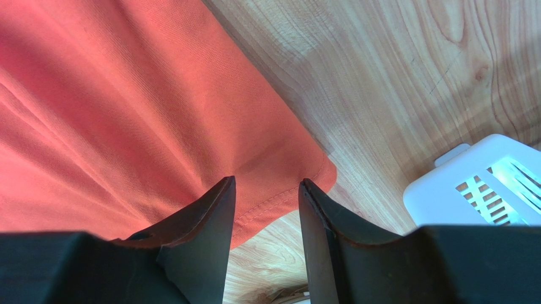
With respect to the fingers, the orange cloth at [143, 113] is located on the left.
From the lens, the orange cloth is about 14cm away.
